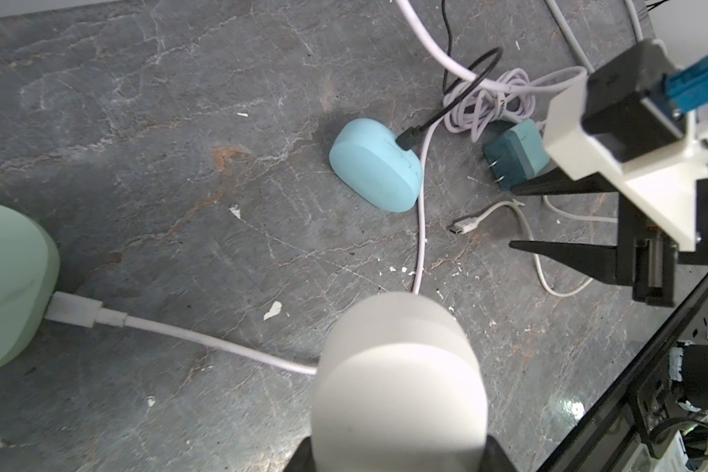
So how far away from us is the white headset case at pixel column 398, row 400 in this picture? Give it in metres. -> 0.076 metres
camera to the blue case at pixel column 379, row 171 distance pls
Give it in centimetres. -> 20.5 centimetres
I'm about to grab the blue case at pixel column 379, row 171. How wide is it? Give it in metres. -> 0.038 metres
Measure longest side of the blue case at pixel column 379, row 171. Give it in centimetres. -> 5.7 centimetres
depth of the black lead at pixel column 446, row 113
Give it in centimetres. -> 25.9 centimetres
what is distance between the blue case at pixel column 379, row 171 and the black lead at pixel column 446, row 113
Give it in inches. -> 3.4 inches
